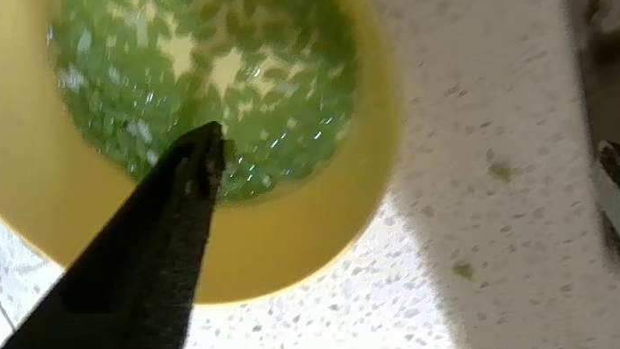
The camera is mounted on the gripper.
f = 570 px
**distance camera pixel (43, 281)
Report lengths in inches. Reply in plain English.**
In camera coordinates, pixel (43, 281) has a depth of 10.2 in.

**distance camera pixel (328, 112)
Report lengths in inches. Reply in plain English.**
In camera coordinates, pixel (328, 112) has a depth of 7.5 in.

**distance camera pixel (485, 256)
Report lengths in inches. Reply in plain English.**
In camera coordinates, pixel (485, 256) has a depth of 8.2 in.

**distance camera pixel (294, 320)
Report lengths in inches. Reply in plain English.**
In camera coordinates, pixel (294, 320) has a depth of 9.5 in.

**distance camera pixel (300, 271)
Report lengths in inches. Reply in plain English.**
In camera coordinates, pixel (300, 271) has a depth of 7.3 in.

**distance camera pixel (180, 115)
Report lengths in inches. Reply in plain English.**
In camera coordinates, pixel (180, 115) has a depth of 7.9 in.

